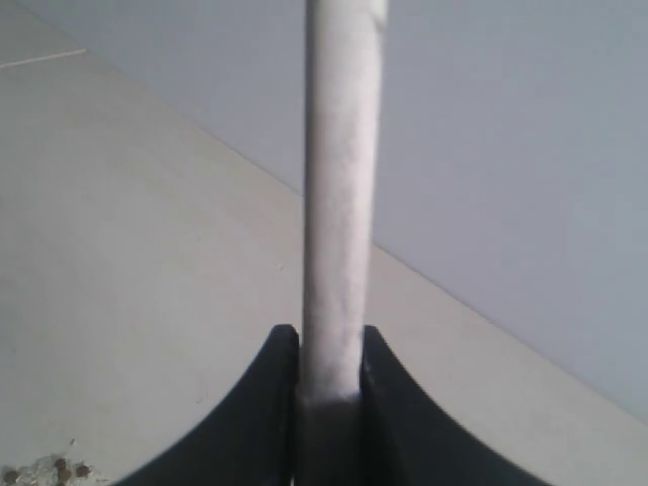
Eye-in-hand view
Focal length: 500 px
Straight-line distance, pixel (291, 193) to the pale handle @ (339, 182): fifty-eight centimetres.
Looking at pixel (291, 193) and the pale handle @ (339, 182), what sits nearer the lens is the pale handle @ (339, 182).
From the viewpoint of this photo, pixel (274, 169) is sixty-six centimetres away.
The distance between the lens and pixel (107, 188) is fifty-nine centimetres.
The photo places pixel (42, 20) at a depth of eighty-six centimetres.
The depth of pixel (381, 310) minus the depth of pixel (318, 26) comes out to forty-six centimetres.
